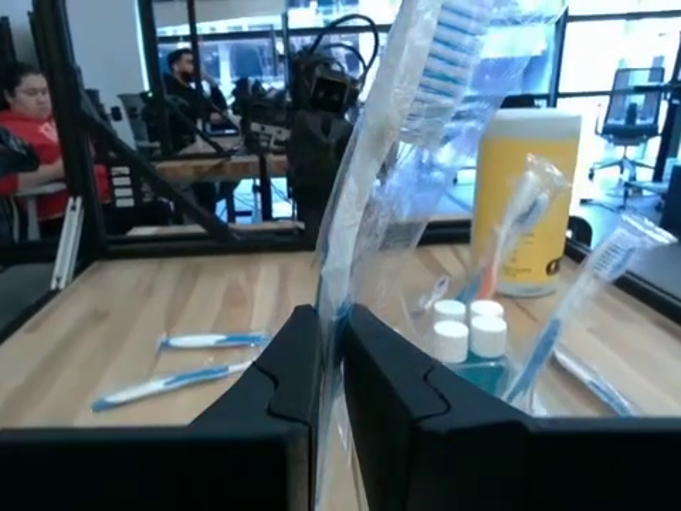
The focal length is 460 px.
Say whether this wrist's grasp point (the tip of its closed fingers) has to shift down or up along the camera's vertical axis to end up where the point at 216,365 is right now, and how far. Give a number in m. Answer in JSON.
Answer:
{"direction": "down", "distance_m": 0.088}

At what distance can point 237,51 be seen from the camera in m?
3.615

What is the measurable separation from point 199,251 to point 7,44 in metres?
3.529

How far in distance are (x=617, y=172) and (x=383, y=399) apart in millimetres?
4913

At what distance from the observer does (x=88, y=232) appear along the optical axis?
2.220ft

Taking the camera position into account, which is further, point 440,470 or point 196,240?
point 196,240

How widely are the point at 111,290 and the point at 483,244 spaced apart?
0.482 meters

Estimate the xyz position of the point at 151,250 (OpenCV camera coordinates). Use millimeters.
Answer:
(-302, -8, 709)

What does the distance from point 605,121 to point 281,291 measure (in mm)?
4809

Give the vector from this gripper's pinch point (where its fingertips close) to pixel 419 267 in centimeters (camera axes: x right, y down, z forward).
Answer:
(10.7, -0.1, 54.2)

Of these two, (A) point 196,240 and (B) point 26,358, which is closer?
(B) point 26,358

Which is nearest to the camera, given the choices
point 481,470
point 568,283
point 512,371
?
point 481,470

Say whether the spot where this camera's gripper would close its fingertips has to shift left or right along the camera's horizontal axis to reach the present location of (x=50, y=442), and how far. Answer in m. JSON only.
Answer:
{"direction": "left", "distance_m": 0.021}

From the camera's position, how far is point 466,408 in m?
0.063

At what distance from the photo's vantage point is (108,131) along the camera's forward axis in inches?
25.24

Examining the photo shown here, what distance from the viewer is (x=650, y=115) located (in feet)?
13.695

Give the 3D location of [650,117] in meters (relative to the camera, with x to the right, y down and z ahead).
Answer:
(2.625, -1.181, 4.175)

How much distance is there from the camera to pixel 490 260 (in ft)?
1.154

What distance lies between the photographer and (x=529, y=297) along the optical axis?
22.26 inches

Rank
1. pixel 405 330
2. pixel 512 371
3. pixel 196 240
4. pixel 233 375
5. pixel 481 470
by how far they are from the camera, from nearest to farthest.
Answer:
pixel 481 470 → pixel 512 371 → pixel 233 375 → pixel 405 330 → pixel 196 240

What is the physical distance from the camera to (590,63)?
441.9 centimetres

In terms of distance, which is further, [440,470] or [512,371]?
[512,371]

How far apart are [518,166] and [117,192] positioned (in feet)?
5.227

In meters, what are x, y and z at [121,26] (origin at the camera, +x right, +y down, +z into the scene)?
(-1.689, -1.768, 3.368)

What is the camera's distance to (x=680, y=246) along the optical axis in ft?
9.761

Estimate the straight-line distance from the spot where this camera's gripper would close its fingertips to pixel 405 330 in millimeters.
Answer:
391

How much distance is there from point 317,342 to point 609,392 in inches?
15.42
